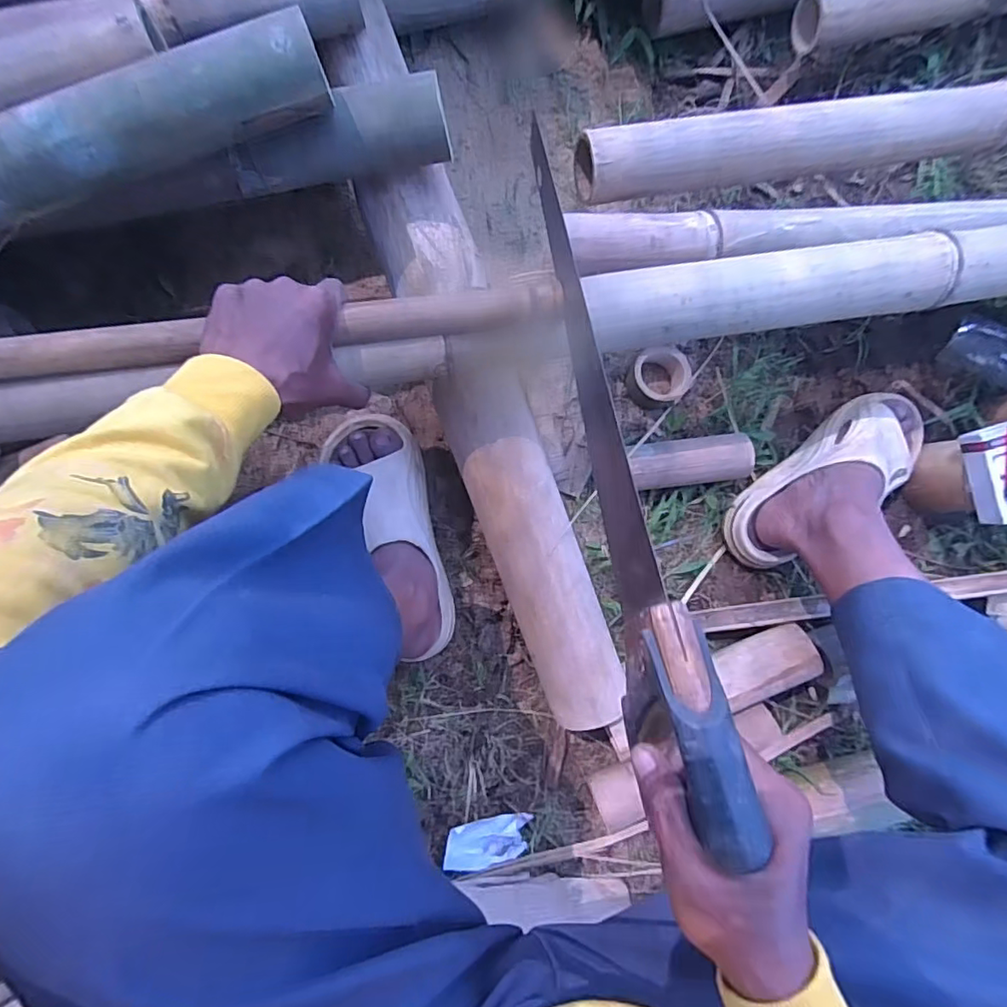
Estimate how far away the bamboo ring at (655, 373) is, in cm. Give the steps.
Edge pixels: (626, 379), (693, 379)
Physical span ≈ 7.8 cm
Apparent span = 693 − 626 = 67 px
Focal length ≈ 560 px
Distance from the camera = focal length × physical span / apparent span = 560 × 7.8 / 67 = 65.2 cm
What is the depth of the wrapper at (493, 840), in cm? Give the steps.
Edge pixels: (442, 866), (528, 845)
Physical span ≈ 9.9 cm
Apparent span = √((528 − 442)² + (866 − 845)²) = 89 px
Distance from the camera = focal length × physical span / apparent span = 560 × 9.9 / 89 = 62.3 cm
